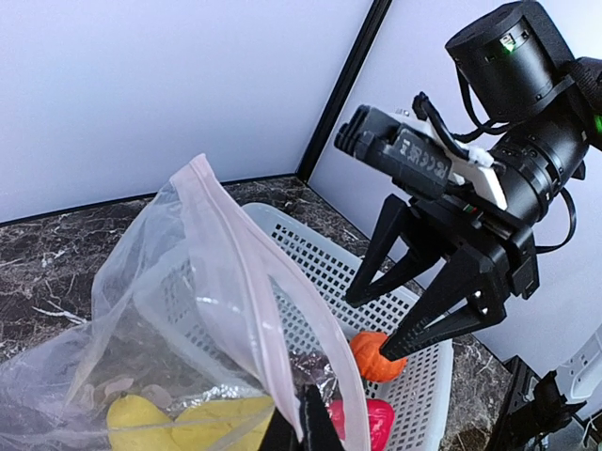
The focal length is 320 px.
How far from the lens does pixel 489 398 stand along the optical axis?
1.473 feet

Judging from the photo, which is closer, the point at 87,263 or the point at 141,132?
the point at 87,263

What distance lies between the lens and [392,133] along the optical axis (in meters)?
0.125

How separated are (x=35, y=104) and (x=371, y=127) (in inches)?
18.30

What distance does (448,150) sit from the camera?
13.2 cm

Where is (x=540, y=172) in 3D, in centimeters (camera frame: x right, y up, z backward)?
(15.0, 3.3, -15.4)

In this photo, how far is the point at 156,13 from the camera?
375mm

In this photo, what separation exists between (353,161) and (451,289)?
0.676 meters

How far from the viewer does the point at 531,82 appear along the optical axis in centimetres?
13.5

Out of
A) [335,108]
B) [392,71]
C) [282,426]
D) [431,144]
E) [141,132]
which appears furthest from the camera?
[335,108]

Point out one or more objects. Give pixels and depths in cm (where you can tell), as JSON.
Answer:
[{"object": "white perforated basket", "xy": [320, 272], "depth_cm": 47.3}, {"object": "pinkish zipper", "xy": [246, 272]}]

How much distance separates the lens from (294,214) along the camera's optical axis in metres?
0.686

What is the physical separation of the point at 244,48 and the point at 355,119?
489 mm

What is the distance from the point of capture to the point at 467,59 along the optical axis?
14.9 centimetres

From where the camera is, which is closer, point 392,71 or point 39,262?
point 39,262

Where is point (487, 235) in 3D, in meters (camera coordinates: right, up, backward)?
(0.100, -0.004, -0.146)

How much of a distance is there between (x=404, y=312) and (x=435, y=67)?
521mm

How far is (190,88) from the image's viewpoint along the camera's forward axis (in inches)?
19.94
